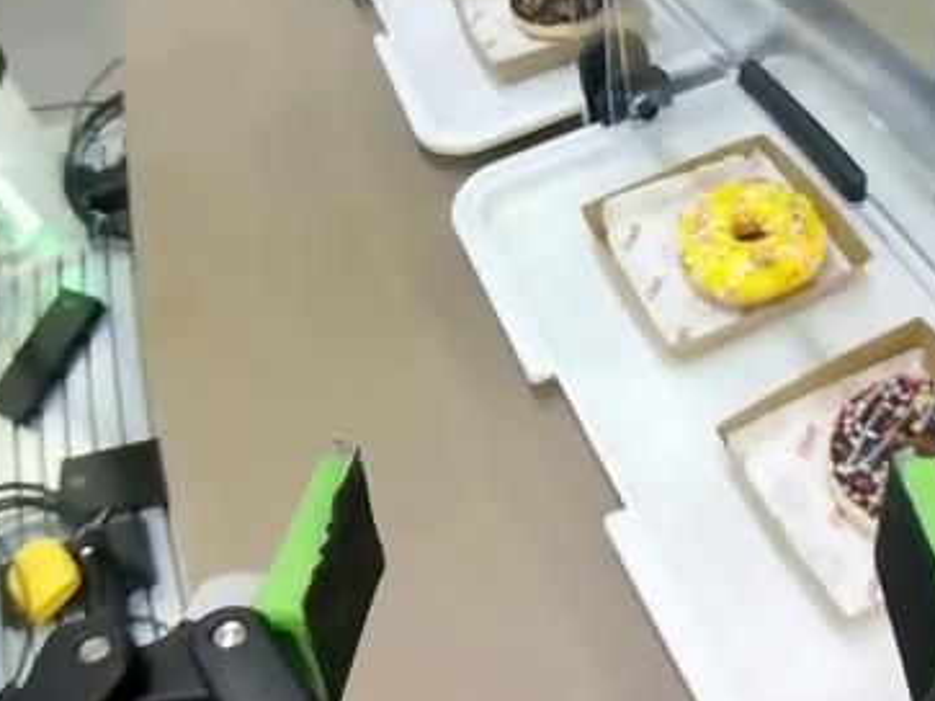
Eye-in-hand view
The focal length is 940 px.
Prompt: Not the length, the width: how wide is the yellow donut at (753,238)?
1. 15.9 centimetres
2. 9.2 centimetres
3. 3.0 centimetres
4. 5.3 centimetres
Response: 2. 9.2 centimetres

